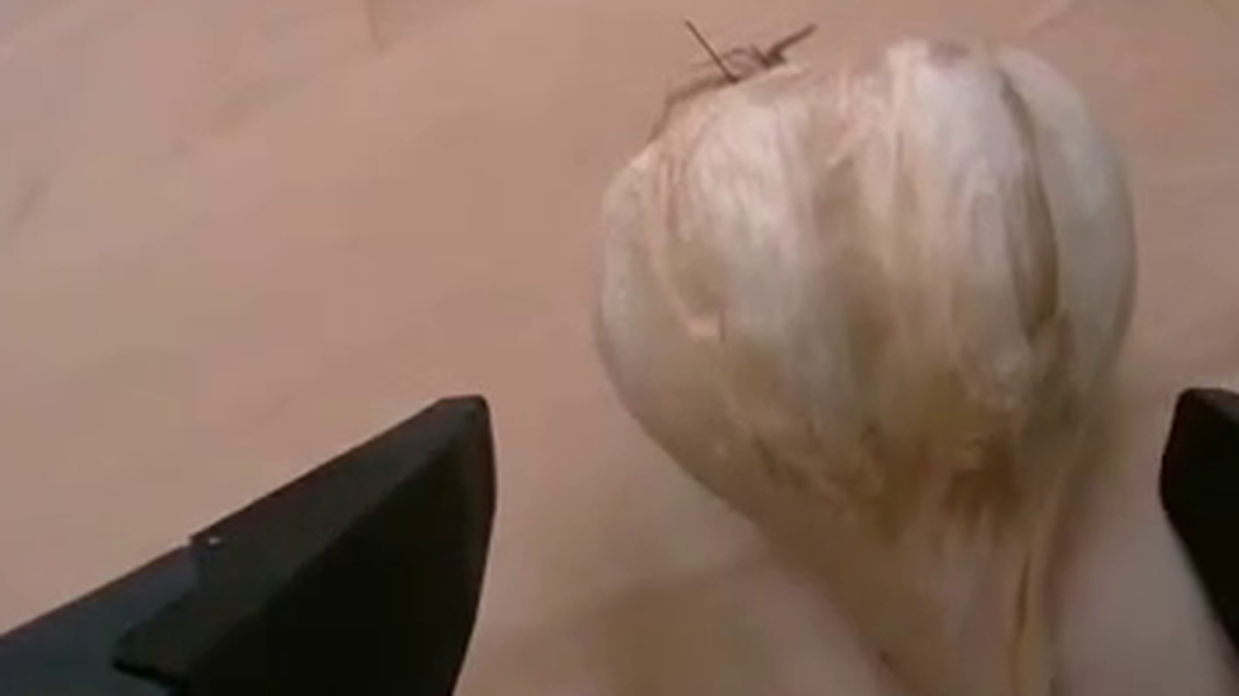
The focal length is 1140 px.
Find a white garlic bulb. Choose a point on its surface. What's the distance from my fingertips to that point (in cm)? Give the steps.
Where the fingertips would meet: pixel (828, 452), depth ≈ 11.0 cm
White garlic bulb: pixel (866, 295), depth ≈ 8.2 cm
Forward = object depth - fingertip depth = 8.2 - 11.0 = -2.8 cm
Right of the fingertips ≈ 0.0 cm
Down from the fingertips ≈ -1.6 cm
Total distance = √(forward² + right² + down²) = √((-2.8)² + 0.0² + (-1.6)²) = 3.2 cm
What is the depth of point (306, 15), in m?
0.171
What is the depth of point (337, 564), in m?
0.075
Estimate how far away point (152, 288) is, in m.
0.156
